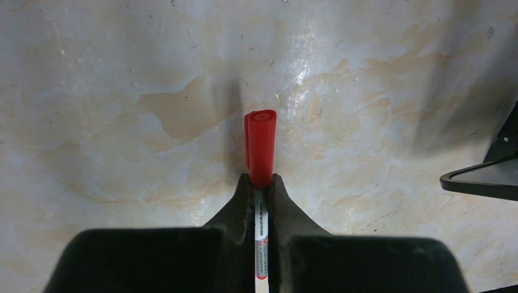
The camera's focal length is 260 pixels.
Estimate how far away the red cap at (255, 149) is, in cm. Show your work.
Actual size ≈ 1.2 cm
Edges: (245, 149), (273, 149)
Apparent size = 273 − 245 = 28 px
Distance = focal length × actual size / apparent size = 260 × 1.2 / 28 = 11.1 cm
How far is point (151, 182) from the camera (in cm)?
13.9
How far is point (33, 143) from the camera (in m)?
0.115
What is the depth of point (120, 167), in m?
0.131
